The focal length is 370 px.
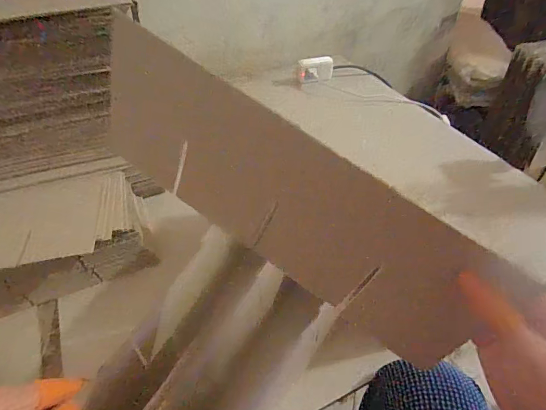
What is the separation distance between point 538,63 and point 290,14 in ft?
2.246

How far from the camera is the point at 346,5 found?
1.061 metres

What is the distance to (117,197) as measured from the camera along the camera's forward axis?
0.554 m

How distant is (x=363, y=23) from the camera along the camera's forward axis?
1097 millimetres

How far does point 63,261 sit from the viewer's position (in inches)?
20.44

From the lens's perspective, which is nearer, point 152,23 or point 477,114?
point 152,23

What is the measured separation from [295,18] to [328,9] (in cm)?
10.3

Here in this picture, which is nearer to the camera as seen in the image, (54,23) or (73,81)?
(54,23)

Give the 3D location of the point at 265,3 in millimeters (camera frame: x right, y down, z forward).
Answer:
(-21, -530, 976)

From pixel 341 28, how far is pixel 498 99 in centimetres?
54.1

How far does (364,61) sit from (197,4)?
53.5 centimetres

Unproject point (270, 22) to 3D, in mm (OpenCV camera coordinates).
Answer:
(-7, -495, 1003)

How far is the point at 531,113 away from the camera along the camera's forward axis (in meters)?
1.055

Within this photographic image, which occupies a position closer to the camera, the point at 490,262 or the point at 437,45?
the point at 490,262

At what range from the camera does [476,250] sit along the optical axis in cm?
23.5

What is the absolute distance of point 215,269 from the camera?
1.306 feet

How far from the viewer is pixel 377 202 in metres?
0.258

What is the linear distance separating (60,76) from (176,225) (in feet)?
0.950

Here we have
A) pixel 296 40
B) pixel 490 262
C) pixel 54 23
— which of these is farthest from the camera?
pixel 296 40

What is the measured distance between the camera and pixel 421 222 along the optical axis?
0.244 m

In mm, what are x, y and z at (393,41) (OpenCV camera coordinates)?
(381, -516, 1174)

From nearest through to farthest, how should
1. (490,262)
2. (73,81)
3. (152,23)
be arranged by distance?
(490,262), (73,81), (152,23)

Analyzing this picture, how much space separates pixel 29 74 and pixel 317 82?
64.1 cm
